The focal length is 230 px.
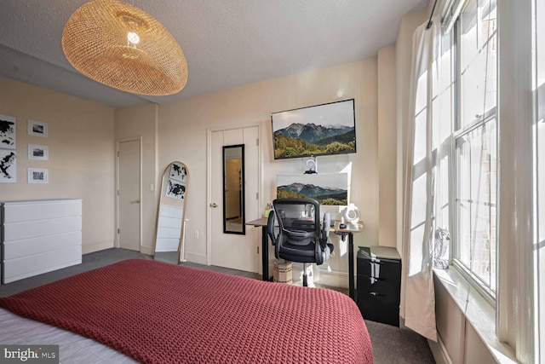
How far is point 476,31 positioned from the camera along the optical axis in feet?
4.46

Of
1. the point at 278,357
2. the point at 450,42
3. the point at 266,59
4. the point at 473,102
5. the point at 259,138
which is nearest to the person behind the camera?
the point at 278,357

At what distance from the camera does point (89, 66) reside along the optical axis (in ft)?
4.59

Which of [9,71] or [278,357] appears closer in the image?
[278,357]

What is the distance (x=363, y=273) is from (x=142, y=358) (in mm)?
1936

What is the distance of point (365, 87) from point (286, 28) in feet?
3.94

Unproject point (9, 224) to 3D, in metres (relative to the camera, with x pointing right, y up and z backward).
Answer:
(-3.45, -0.56, -2.96)

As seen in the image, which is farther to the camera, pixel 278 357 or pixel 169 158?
pixel 169 158

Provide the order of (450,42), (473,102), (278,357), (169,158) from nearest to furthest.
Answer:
(278,357)
(473,102)
(450,42)
(169,158)

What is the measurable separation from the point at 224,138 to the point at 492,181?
10.5ft

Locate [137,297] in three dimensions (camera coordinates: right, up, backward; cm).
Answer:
(-75, -64, -125)

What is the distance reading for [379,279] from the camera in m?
2.12

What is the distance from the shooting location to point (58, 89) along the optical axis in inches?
146

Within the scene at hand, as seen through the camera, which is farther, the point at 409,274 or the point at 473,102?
the point at 409,274

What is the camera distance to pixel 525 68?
78 centimetres

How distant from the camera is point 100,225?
447 cm

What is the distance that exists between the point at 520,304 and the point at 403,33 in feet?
7.40

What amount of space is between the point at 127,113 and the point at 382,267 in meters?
5.12

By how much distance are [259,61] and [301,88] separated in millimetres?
673

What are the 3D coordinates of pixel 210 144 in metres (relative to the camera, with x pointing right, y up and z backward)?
(-1.02, 0.62, -3.73)

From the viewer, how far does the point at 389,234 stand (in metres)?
2.51

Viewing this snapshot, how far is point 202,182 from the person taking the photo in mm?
3824

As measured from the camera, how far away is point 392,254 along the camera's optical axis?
2244 millimetres
